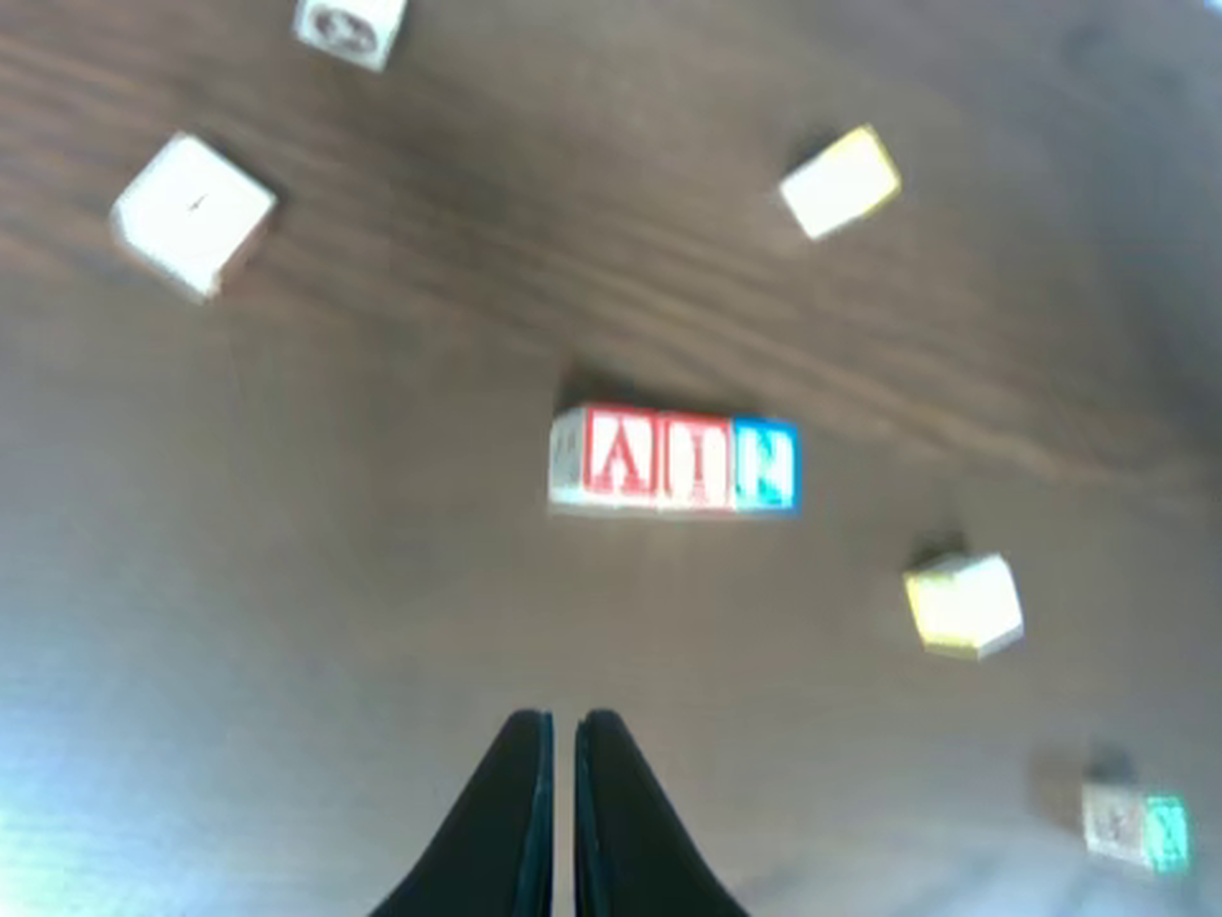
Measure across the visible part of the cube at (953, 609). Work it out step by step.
Physical size: about 4.1 cm
Edge pixels: (918, 620), (1013, 593)
Apparent size = sqrt((1013 - 918)^2 + (620 - 593)^2) = 99 px
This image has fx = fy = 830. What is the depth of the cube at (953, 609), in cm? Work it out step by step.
Distance from the camera = focal length * physical size / apparent size = 830 * 4.1 / 99 = 34.4 cm
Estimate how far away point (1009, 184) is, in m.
0.439
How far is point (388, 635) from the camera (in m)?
0.277
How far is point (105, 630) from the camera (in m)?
0.243
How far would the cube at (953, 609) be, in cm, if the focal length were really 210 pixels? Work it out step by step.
Distance from the camera = focal length * physical size / apparent size = 210 * 4.1 / 99 = 8.7 cm
